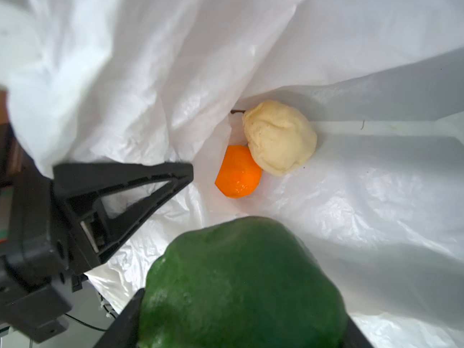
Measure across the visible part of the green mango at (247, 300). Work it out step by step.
True size ≈ 6.3 cm
Edges: (142, 300), (342, 300)
Apparent size = 342 − 142 = 200 px
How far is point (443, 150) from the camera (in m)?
0.215
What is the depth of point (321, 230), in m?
0.267
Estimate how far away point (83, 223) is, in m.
0.127
